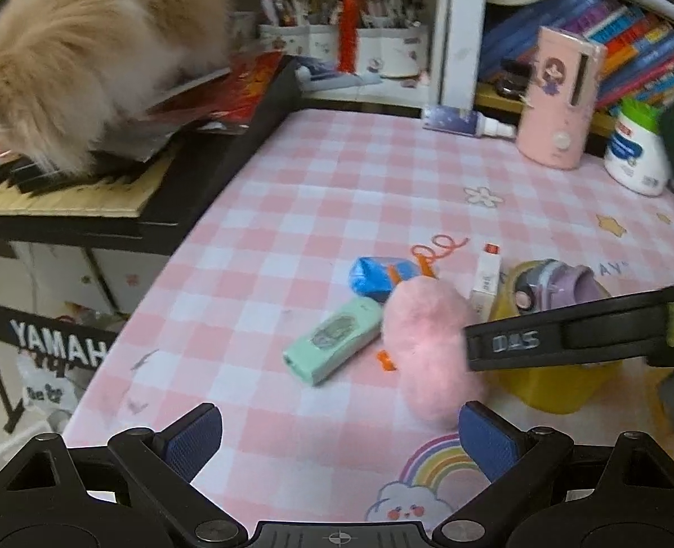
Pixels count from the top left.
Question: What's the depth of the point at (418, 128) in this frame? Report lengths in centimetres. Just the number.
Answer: 51.4

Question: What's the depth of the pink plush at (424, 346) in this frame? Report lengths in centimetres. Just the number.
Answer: 20.1

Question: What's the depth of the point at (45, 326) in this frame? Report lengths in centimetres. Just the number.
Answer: 76.9

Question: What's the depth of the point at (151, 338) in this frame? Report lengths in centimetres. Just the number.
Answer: 26.1

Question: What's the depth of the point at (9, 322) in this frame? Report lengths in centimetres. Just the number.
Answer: 79.5

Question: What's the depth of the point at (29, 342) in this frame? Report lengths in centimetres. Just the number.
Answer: 80.1

